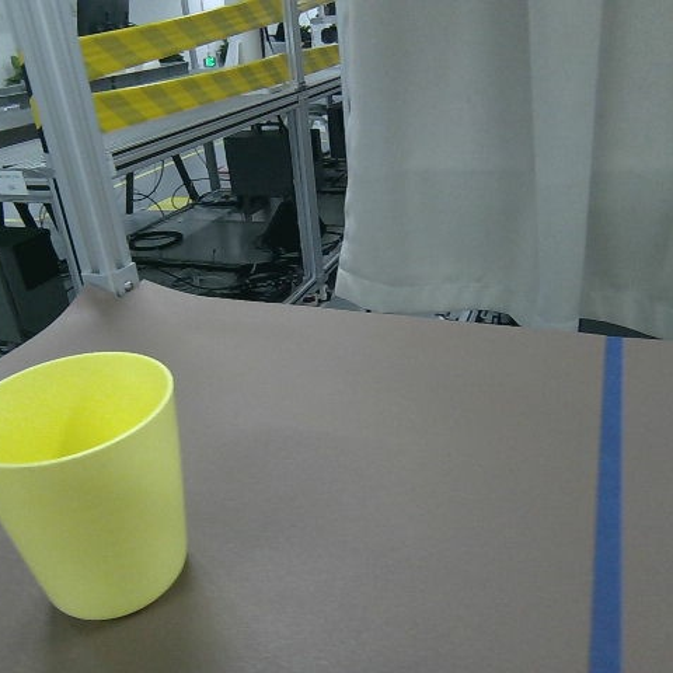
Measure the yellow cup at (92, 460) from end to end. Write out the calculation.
True size ≈ 10.8 cm
Edges: (37, 366), (167, 587)
Size in the image = √((167 − 37)² + (587 − 366)²) = 256 px
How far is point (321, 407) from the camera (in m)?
0.389
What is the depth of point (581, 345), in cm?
42.2
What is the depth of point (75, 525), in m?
0.232
